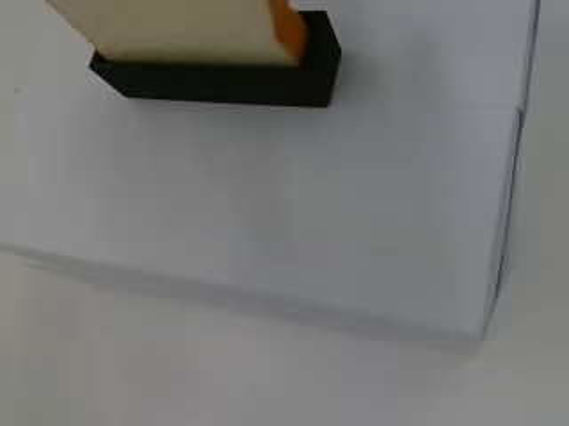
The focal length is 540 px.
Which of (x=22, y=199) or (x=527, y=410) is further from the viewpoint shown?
(x=22, y=199)

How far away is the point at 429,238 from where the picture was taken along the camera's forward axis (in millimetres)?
219

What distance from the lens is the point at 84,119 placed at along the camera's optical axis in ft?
0.994

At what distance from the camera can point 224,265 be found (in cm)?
24.8

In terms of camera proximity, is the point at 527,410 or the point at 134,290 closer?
the point at 527,410

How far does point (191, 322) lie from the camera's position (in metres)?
0.273

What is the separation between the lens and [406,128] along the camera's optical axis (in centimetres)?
23.6

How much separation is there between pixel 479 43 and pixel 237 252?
0.141 meters

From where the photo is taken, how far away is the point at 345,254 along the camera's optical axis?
229 mm

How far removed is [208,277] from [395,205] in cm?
9.2

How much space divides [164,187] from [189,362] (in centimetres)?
8.9

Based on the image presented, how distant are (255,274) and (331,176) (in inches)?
2.19

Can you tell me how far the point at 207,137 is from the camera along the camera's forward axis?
271 millimetres

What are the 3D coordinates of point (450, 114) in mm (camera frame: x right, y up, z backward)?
(70, 42, -231)

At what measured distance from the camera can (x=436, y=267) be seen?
0.215m

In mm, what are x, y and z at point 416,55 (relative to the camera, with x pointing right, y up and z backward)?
(58, 71, -244)

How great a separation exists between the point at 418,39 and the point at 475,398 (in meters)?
0.157

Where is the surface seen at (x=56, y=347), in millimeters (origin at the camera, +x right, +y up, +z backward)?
(-130, -76, -306)

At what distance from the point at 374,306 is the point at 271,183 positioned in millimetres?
74

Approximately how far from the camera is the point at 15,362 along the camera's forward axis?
12.38 inches
